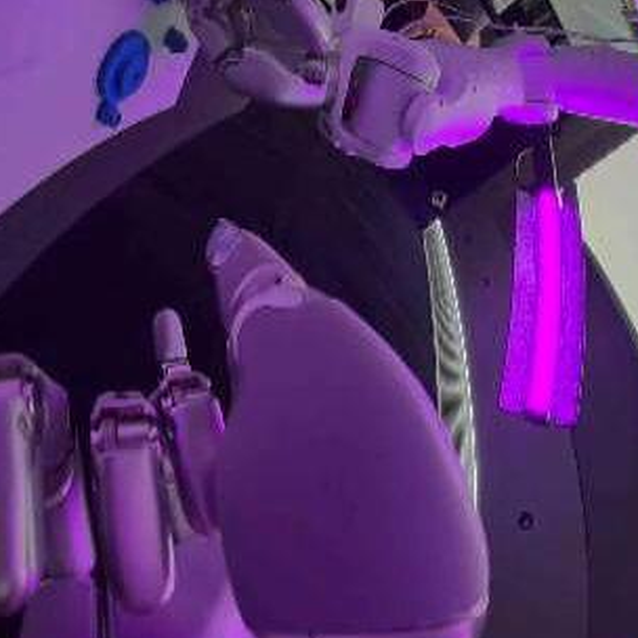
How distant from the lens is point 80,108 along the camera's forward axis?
17.1cm

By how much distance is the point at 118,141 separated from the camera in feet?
0.916

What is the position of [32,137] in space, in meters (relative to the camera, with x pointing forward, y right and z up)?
(0.131, -0.213, 0.129)

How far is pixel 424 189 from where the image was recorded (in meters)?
2.725

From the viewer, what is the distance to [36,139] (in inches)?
5.38

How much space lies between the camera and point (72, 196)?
0.801 feet

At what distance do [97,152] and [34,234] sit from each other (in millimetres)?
108

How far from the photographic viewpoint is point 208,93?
45.1cm

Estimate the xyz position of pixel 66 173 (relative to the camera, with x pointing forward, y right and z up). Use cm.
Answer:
(20.9, -25.7, 13.9)

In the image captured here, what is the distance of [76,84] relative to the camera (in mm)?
149

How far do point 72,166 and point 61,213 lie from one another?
2.26 inches

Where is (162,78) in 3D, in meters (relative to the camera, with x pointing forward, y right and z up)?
(0.273, -0.175, 0.249)

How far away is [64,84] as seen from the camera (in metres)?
0.135

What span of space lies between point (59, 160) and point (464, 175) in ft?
10.397

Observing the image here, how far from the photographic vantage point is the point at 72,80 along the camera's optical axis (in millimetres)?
141
